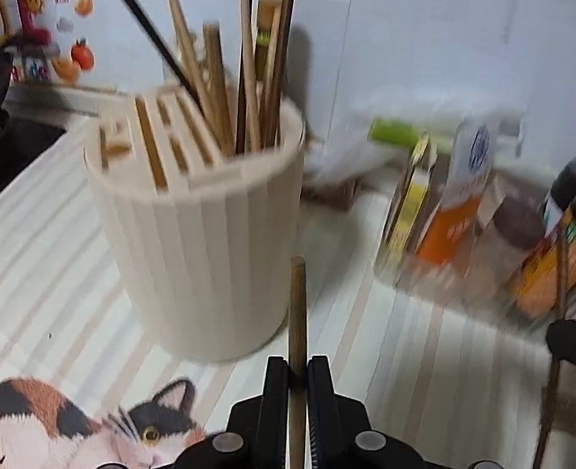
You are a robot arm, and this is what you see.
pixel (102, 50) ↔ pixel (521, 290) distance (inches) = 26.5
pixel (277, 229) depth (from camera) (inches) = 9.7
foreground pick, pixel (0, 100) vs pixel (91, 309) = pixel (91, 309)
